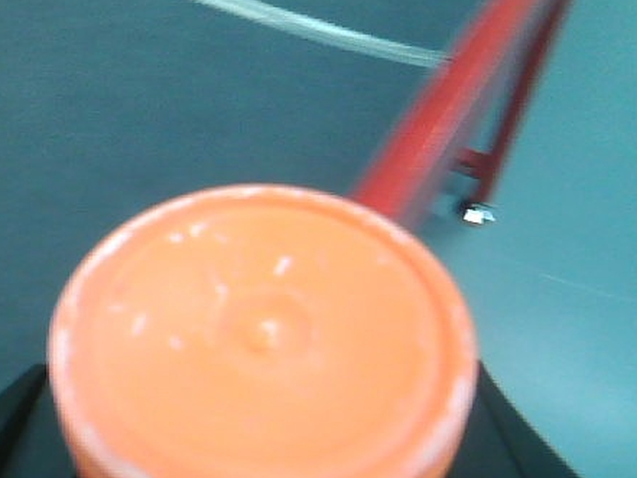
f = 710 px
the camera and the orange canister near (262, 340) less than 0.05 m apart? Answer in JSON. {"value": false}
Is the surface at (218, 114) farther from the camera than the surface at (315, 418), or is it the other way around? Answer in JSON. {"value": "surface at (218, 114)"}
How far back from the lens is the surface at (129, 97) in m? Answer in JSON. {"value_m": 0.566}
Compute the depth of the surface at (418, 439) in camera coordinates. [m] Answer in JSON. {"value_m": 0.078}
which is nearer, the surface at (244, 139) or the surface at (150, 445)
Answer in JSON. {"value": "surface at (150, 445)"}
Depth reading at the surface at (486, 406) in m? Answer in JSON. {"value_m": 0.100}
